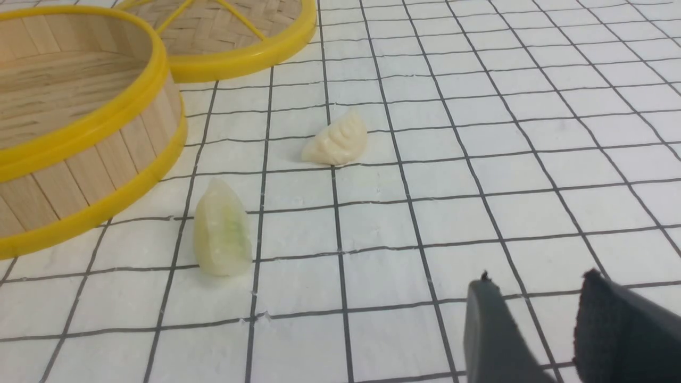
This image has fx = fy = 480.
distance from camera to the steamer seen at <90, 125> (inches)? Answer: Its depth is about 11.1in.
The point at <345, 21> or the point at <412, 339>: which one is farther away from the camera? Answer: The point at <345, 21> sits farther back.
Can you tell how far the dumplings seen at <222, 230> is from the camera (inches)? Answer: Somewhere near 10.9in.
